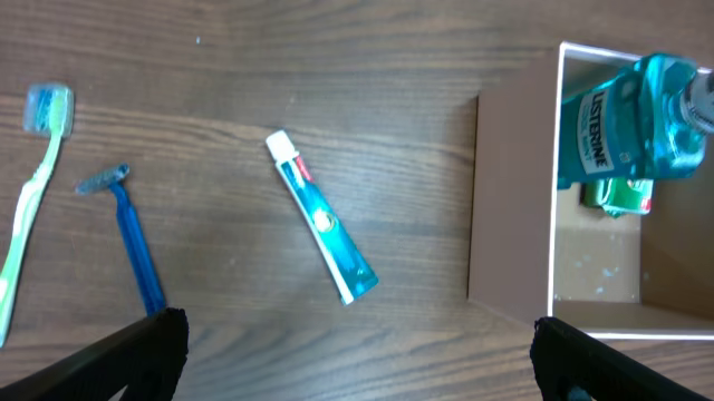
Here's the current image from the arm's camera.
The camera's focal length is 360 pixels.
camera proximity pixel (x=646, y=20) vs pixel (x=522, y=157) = pixel (x=522, y=157)
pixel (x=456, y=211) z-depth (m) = 0.318
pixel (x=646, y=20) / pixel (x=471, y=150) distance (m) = 0.247
